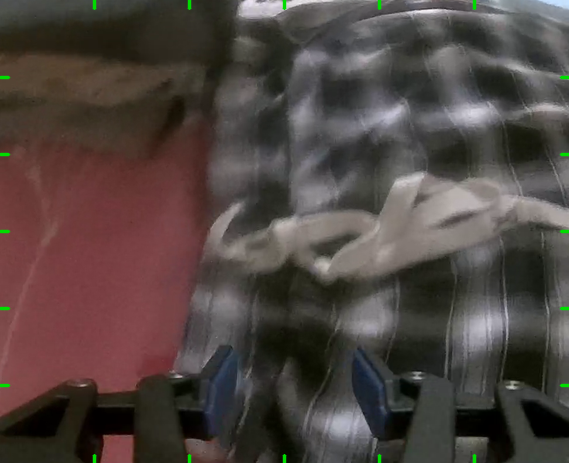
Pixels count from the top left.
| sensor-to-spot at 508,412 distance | 2.8 in |
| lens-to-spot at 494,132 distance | 8.4 in |
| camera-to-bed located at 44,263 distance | 8.4 in |
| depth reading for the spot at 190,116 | 10.1 in |
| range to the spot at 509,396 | 3.1 in |
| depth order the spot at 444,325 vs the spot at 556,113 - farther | The spot at 556,113 |
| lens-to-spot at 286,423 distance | 6.5 in |
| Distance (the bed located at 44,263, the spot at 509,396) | 8.9 in |
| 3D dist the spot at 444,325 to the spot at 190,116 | 7.3 in |
